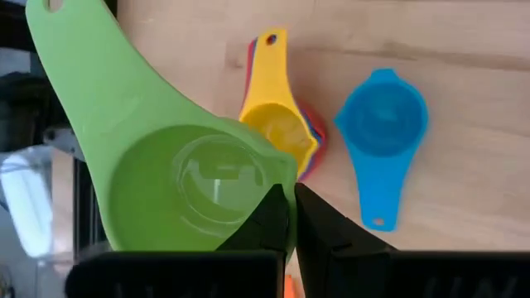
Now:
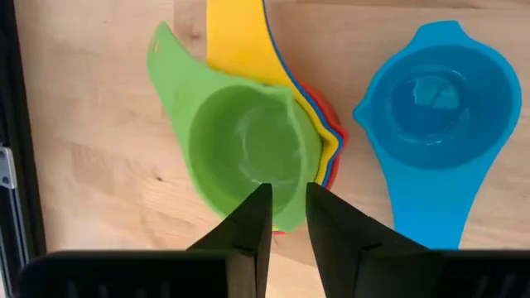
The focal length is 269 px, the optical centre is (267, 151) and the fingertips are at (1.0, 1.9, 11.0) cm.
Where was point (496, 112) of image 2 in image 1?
[416, 123]
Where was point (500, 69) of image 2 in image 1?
[416, 98]
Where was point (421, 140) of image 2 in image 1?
[375, 138]
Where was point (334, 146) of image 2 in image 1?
[315, 144]
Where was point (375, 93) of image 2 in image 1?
[345, 108]
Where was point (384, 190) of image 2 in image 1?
[352, 171]
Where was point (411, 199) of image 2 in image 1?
[367, 174]
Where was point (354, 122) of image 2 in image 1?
[337, 126]
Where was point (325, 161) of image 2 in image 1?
[308, 154]
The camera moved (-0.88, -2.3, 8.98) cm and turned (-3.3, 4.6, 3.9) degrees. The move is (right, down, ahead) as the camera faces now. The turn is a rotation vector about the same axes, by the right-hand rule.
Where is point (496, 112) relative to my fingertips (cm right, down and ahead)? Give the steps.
In image 1: (416, 123)
Lens distortion: small
With the camera's turn undone = (416, 123) rotated by (3.3, -4.6, -3.9) degrees = (387, 100)
Shift in x = 387 - 496 = -109 px
Pixels from centre = 387 - 267 = 120 px
Depth = (focal length × move right - pixels from centre × move ahead) / shift = (269 × (-0.88) - 120 × 8.98) / (-109) = (-236.72 - 1077.6) / (-109) = -1314.32 / (-109) = 12.1 cm
Right of the camera ≈ 10.5 cm
Down from the camera ≈ -1.8 cm
Offset = (right, down, depth) - fingertips = (10.5, -1.8, 12.1) - (1.0, 1.9, 11.0) = (9.5, -3.7, 1.1) cm
Would the fingertips close on that exact spot? no
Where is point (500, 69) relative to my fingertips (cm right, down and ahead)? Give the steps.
In image 1: (416, 98)
Lens distortion: small
With the camera's turn undone = (416, 98) rotated by (3.3, -4.6, -3.9) degrees = (386, 75)
Shift in x = 386 - 500 = -114 px
Pixels from centre = 386 - 267 = 119 px
Depth = (focal length × move right - pixels from centre × move ahead) / shift = (269 × (-0.88) - 119 × 8.98) / (-114) = (-236.72 - 1068.62) / (-114) = -1305.34 / (-114) = 11.5 cm
Right of the camera = (x - centre x) × depth / focal length = (500 - 267) × 11.5 / 269 = 10.0 cm
Down from the camera = (y - centre y) × depth / focal length = (69 - 151) × 11.5 / 269 = -3.5 cm
Offset = (right, down, depth) - fingertips = (10.0, -3.5, 11.5) - (1.0, 1.9, 11.0) = (9.0, -5.4, 0.5) cm
Would the fingertips close on that exact spot? no
